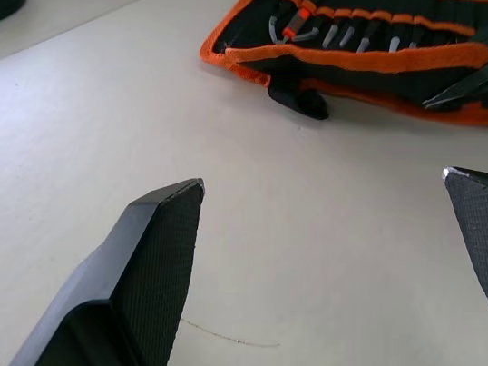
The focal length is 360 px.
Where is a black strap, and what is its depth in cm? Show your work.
Pixel: (307, 103)
Opposite edges: (270, 82), (326, 108)
Size in pixels = sqrt((326 - 270)**2 + (108 - 82)**2) = 62 px
Physical size ~ 3.8 cm
Distance = focal length * physical size / size in pixels = 360 * 3.8 / 62 = 22.1 cm
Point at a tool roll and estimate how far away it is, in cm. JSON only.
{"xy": [307, 33], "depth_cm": 25.2}
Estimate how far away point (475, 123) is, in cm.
20.5
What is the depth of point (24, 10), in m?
0.306
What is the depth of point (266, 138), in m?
0.196
